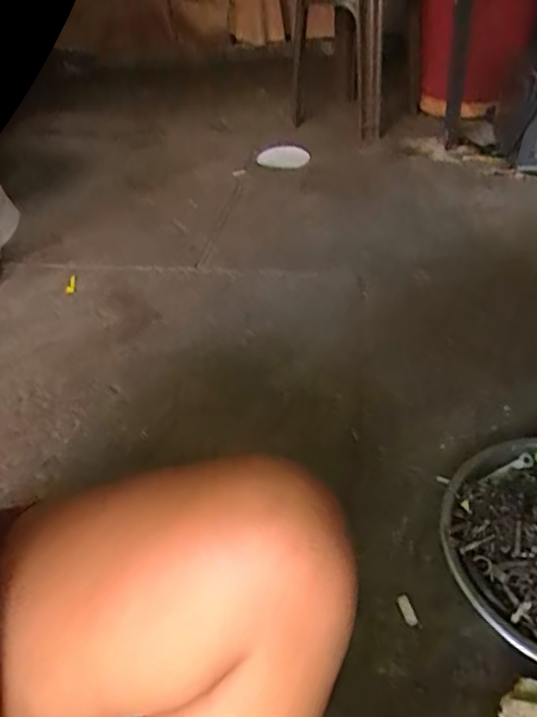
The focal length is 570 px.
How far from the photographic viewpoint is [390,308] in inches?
47.38

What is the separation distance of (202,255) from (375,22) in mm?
720

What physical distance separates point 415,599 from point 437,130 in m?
1.312

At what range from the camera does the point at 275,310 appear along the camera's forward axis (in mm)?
1312

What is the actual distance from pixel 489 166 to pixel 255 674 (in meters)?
1.332

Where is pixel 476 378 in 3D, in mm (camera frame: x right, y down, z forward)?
(402, 39, 1105)

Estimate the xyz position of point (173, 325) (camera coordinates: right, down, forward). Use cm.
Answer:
(-18.7, -6.5, 111.6)

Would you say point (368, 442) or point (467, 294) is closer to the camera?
point (368, 442)

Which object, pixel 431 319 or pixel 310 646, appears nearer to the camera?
pixel 310 646

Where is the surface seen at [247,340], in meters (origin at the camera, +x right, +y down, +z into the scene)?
(-0.040, -0.034, 1.092)

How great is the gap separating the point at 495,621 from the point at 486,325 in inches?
26.99

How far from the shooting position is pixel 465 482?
0.691 m

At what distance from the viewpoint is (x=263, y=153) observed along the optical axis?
5.482 feet

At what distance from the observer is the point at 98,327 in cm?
112.6

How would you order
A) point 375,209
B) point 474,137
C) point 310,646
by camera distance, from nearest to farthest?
point 310,646
point 375,209
point 474,137

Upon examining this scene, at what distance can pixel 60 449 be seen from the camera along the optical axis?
90.1 cm

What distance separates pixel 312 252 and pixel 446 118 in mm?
576

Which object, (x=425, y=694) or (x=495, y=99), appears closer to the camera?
(x=425, y=694)

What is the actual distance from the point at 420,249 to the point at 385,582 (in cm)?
73.2

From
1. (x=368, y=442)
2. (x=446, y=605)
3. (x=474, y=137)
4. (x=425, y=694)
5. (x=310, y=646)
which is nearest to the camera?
(x=310, y=646)

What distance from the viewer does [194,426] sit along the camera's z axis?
90.1 centimetres

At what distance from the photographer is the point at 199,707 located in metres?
0.322

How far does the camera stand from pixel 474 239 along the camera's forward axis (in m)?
1.180
